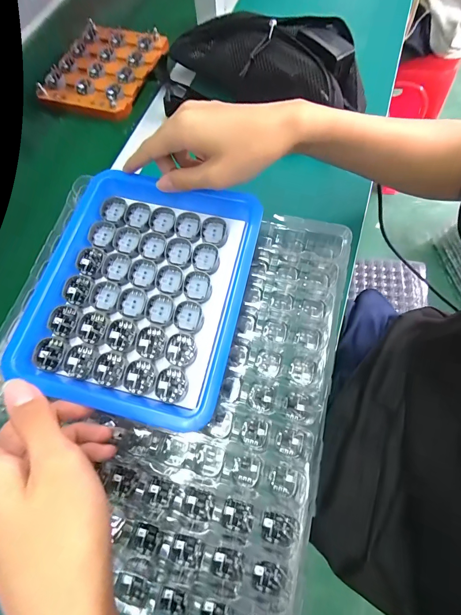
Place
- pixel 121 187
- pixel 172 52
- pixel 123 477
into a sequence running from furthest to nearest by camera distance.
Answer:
pixel 172 52
pixel 121 187
pixel 123 477

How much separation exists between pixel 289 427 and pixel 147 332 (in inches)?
6.27

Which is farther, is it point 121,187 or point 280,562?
point 121,187

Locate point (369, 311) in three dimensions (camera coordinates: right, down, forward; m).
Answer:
(0.198, 0.005, 0.417)

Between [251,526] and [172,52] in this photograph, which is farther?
[172,52]

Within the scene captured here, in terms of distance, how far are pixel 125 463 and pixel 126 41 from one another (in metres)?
0.627

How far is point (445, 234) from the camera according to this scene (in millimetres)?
1033

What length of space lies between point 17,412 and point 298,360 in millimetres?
232

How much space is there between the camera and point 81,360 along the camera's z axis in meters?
0.246

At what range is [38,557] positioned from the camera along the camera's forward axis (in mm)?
135

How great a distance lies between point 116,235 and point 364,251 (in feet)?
3.026

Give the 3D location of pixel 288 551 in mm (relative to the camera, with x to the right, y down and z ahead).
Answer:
(44, 185, 222)

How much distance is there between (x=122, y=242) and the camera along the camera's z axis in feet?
0.940

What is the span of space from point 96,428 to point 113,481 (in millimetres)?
58

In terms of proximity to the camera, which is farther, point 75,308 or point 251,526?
point 75,308

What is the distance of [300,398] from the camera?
287 millimetres

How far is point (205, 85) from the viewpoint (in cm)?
42.4

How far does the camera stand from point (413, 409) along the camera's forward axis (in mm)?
323

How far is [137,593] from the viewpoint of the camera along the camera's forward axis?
21.9cm

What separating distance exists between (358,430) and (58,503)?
33.9 cm

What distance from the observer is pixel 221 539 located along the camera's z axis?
0.230m

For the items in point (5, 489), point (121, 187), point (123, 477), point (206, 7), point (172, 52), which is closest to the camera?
point (5, 489)

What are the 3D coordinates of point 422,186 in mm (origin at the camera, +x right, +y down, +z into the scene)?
(199, -125, 304)
